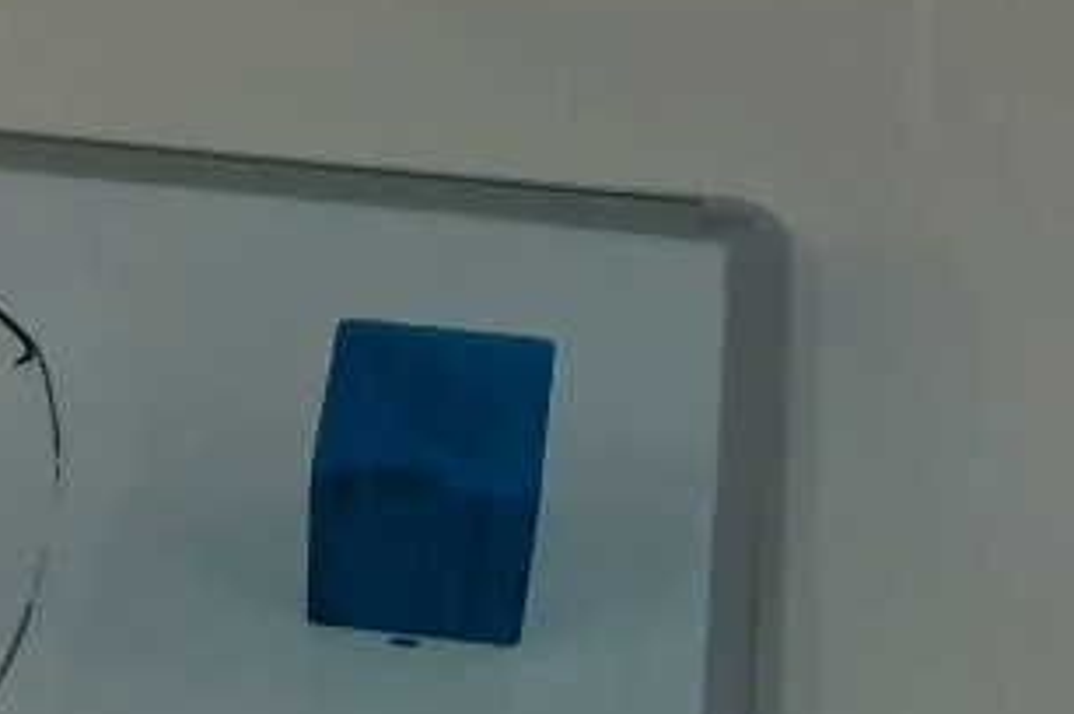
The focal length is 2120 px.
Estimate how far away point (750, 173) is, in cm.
59.9
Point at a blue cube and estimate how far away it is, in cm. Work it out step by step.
Location: (432, 477)
Edge pixels: (408, 642), (443, 326)
Span in the image = sqrt((443 - 408)**2 + (642 - 326)**2) = 318 px
True span ~ 7.1 cm
Depth = focal length * true span / span in the image = 2120 * 7.1 / 318 = 47.3 cm
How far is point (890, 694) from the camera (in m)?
0.477
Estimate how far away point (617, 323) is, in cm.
55.2
